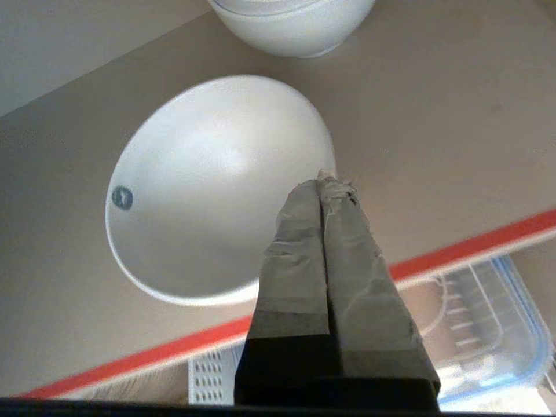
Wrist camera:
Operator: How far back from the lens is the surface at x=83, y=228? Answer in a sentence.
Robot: The camera's distance to the surface at x=83, y=228 comes out to 29.2 centimeters.
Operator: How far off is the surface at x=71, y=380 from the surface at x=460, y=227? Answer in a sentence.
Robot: The distance of the surface at x=460, y=227 from the surface at x=71, y=380 is about 24.8 centimeters.
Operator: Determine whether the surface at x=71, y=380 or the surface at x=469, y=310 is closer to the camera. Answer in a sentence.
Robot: Of the surface at x=71, y=380 and the surface at x=469, y=310, the one in front from the camera's view is the surface at x=71, y=380.
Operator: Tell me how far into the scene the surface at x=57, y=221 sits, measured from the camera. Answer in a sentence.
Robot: In camera coordinates, the surface at x=57, y=221 has a depth of 30.3 centimeters.
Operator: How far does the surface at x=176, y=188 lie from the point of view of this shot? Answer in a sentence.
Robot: The surface at x=176, y=188 sits 21.8 centimeters from the camera.
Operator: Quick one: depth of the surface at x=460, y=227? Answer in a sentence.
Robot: Looking through the camera, the surface at x=460, y=227 is about 19.8 centimeters away.
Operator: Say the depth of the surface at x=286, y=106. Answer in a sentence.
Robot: The camera sees the surface at x=286, y=106 at a depth of 20.3 centimeters.
